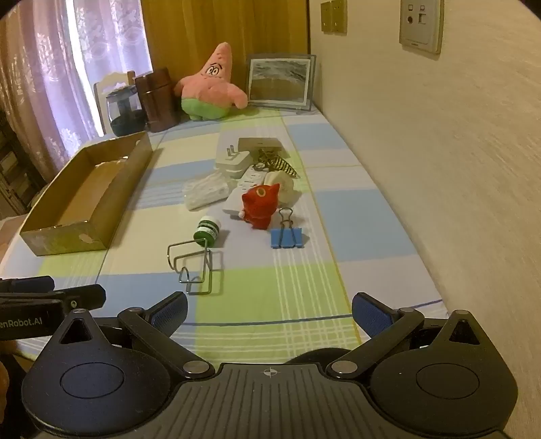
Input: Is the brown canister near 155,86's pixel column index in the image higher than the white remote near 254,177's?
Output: No
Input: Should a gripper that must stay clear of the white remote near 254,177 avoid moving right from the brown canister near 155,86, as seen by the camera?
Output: Yes
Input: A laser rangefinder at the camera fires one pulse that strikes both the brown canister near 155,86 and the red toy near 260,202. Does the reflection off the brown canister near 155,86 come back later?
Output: Yes
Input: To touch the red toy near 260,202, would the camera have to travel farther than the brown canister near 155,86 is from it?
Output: No
